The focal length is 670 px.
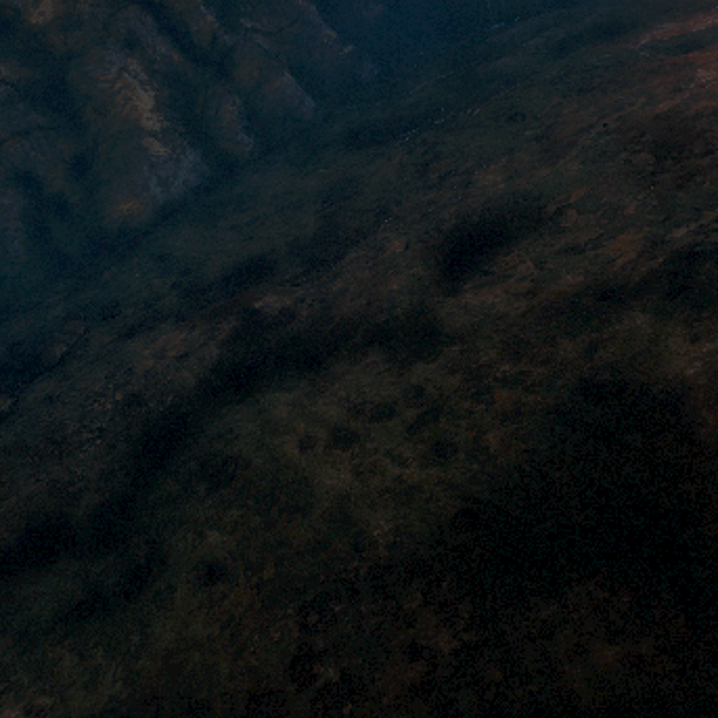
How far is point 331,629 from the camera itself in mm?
2899

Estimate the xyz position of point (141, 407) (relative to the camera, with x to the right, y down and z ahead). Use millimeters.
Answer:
(-1590, 348, 5078)

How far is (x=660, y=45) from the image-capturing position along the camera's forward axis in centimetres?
714

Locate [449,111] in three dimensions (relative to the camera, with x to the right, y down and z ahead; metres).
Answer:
(1.17, -3.16, 8.40)

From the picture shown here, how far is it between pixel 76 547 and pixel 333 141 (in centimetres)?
686

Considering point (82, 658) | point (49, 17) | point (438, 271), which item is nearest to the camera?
point (82, 658)

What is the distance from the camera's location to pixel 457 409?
12.0 ft

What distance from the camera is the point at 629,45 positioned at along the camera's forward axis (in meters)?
7.60

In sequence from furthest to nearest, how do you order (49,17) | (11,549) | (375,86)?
(375,86) > (49,17) > (11,549)

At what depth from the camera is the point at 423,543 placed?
303cm

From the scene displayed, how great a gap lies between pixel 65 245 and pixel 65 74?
2.48m

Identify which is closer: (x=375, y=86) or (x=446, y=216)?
(x=446, y=216)

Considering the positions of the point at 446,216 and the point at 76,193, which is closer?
the point at 446,216

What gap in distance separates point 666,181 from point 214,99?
7612mm

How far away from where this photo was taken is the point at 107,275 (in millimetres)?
8323

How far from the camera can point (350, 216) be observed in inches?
261

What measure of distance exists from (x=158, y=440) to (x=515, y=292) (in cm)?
265

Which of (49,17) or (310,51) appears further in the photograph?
(310,51)

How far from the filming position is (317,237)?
257 inches

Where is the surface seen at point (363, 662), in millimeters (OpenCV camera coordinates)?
(26, 1202, 2704)

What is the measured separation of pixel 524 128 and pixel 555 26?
13.1 feet

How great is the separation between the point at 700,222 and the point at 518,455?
2.15 m

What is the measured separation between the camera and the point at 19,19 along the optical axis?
9371 millimetres
